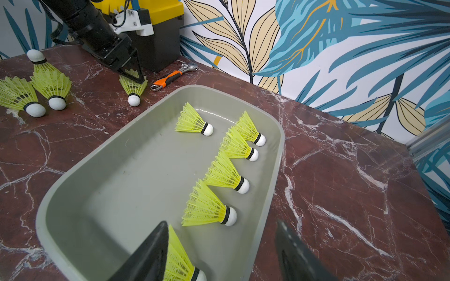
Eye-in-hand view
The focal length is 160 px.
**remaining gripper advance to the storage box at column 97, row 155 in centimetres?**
13.6

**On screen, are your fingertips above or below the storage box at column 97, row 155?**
below

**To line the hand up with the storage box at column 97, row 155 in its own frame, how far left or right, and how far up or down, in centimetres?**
18.6 to the left; 3.9 down

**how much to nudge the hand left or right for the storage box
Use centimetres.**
18.6 to the left

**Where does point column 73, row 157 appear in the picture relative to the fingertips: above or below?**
above

